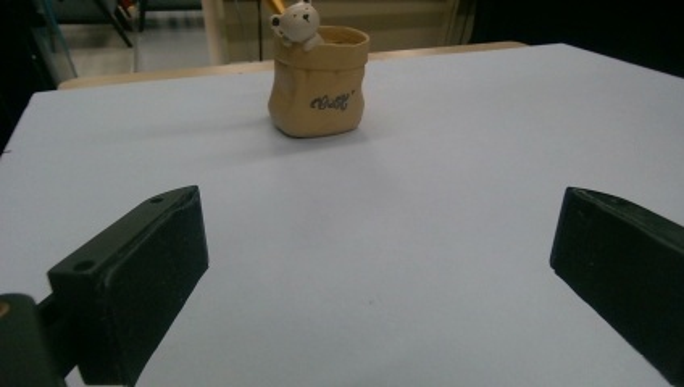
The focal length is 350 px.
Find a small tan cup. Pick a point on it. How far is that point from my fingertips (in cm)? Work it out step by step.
Where the fingertips would meet: at (373, 199), depth ≈ 11.2 cm
Small tan cup: at (316, 94), depth ≈ 27.7 cm
Ahead = object depth - fingertip depth = 27.7 - 11.2 = 16.5 cm
Right of the fingertips ≈ -3.0 cm
Down from the fingertips ≈ -8.1 cm
Distance = √(ahead² + right² + down²) = √(16.5² + (-3.0)² + (-8.1)²) = 18.6 cm
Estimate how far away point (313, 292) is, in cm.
17.9
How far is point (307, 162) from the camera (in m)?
0.277
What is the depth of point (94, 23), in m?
2.734
